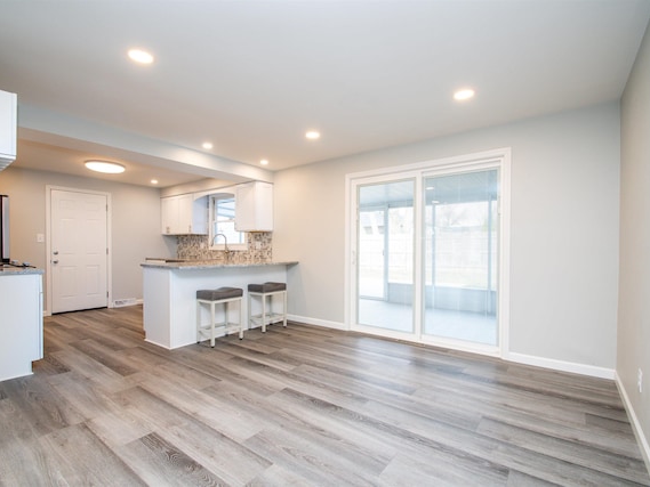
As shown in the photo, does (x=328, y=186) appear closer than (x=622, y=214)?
No

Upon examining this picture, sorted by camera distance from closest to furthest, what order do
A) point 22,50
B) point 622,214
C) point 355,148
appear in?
1. point 22,50
2. point 622,214
3. point 355,148

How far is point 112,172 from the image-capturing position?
525 cm

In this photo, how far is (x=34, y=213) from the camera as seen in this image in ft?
18.1

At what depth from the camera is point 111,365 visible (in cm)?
325

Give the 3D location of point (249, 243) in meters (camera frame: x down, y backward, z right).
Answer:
(0.00, -5.79, -1.31)

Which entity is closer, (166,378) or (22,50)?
(22,50)

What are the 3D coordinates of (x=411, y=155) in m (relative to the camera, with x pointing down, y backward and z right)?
(-1.07, -4.06, 1.06)

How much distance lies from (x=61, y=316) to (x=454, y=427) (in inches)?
244

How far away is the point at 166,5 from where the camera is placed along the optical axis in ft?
5.78

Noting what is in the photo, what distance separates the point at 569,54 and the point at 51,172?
7.20 meters

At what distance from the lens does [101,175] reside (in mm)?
5951

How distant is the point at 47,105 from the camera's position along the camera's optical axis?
9.82ft

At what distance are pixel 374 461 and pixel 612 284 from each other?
2.63 meters

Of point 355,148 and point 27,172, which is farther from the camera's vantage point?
point 27,172

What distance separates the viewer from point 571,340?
3089mm

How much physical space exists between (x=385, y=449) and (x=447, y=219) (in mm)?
2668

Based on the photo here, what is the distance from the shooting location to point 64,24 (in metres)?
1.91

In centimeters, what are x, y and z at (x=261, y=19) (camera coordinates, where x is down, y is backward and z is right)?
(-127, -189, -36)

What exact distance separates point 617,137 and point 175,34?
3546mm

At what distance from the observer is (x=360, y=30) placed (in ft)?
6.48

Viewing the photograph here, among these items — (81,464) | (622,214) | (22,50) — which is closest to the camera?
(81,464)

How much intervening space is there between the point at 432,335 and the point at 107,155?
4364 millimetres
